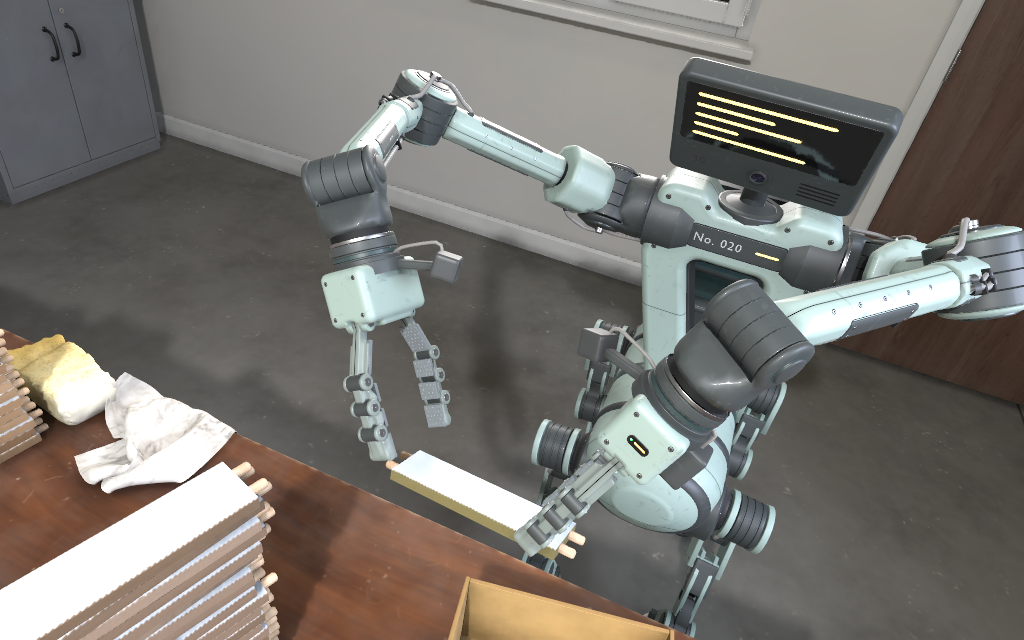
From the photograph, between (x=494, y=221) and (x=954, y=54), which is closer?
(x=954, y=54)

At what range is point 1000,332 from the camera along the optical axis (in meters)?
2.26

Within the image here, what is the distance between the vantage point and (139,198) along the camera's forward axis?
9.021 ft

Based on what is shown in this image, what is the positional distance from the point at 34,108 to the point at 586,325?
2319mm

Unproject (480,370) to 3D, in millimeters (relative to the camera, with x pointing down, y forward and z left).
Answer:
(168, 2146, 105)

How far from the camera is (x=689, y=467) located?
19.10 inches

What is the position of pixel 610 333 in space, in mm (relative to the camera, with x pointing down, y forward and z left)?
(11, 524, -80)

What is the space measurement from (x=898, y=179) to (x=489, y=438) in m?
1.59

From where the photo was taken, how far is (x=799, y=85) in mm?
761

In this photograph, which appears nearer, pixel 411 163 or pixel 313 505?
pixel 313 505

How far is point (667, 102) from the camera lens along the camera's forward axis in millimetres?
2291

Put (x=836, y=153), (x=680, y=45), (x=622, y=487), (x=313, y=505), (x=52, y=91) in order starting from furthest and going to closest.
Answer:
1. (x=52, y=91)
2. (x=680, y=45)
3. (x=622, y=487)
4. (x=836, y=153)
5. (x=313, y=505)

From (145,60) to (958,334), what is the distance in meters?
3.71

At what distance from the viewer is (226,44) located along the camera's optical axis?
9.468 ft

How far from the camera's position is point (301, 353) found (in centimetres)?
210.0

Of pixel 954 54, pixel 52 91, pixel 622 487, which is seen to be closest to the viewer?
pixel 622 487

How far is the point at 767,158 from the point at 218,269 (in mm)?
2119

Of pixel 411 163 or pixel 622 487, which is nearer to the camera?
pixel 622 487

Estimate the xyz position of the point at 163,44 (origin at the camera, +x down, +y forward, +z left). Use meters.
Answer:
(-1.290, 3.022, 1.632)

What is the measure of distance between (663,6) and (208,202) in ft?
6.58

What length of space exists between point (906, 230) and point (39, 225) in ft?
10.46

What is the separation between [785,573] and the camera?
5.464ft

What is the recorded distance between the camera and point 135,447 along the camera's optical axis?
741 millimetres
